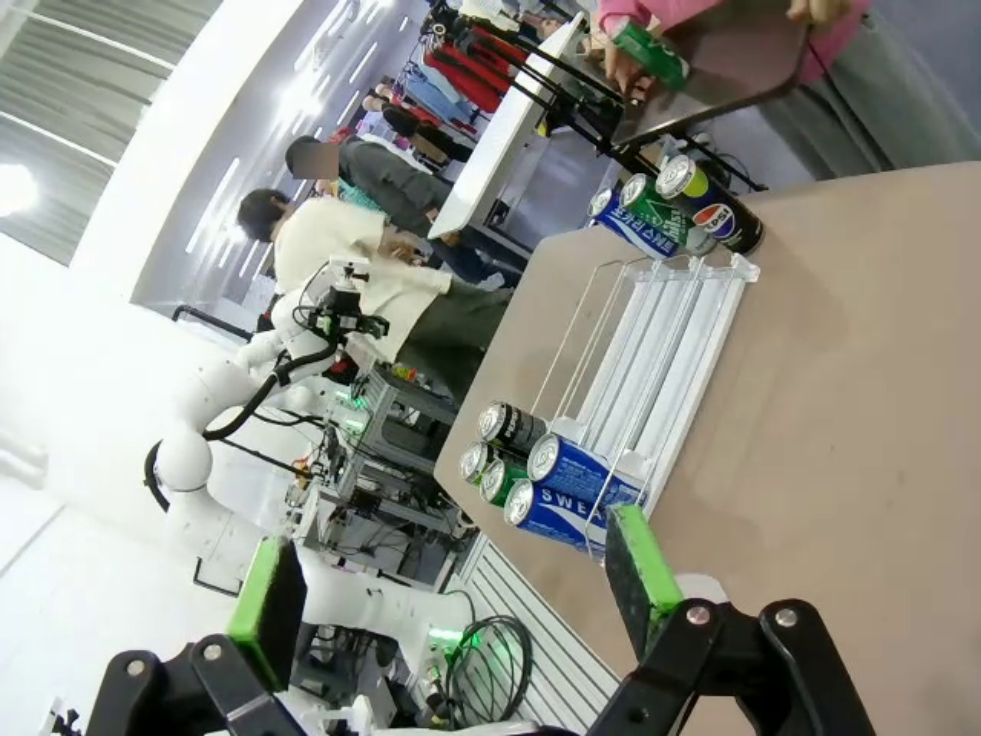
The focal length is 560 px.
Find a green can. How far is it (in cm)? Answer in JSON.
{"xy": [501, 474], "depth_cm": 62.8}
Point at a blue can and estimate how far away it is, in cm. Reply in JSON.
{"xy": [546, 512], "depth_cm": 55.4}
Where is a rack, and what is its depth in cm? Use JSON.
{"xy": [632, 394], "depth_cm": 70.2}
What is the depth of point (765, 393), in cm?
51.5
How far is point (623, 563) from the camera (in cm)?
12.5
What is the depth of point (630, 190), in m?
0.653
